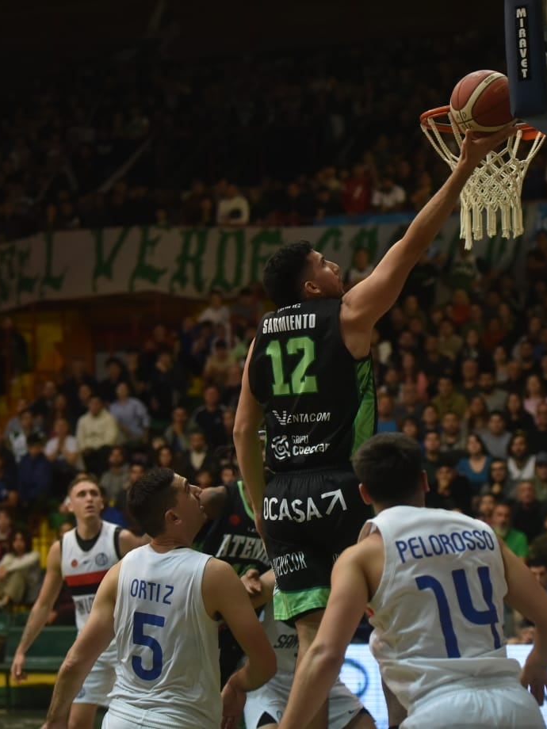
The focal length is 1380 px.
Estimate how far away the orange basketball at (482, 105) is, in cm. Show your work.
Endpoints: (449, 101), (510, 101)
Real span: about 25.8 cm
Apparent span = 510 - 449 = 61 px
Distance = focal length * real span / apparent span = 1380 * 25.8 / 61 = 583.7 cm
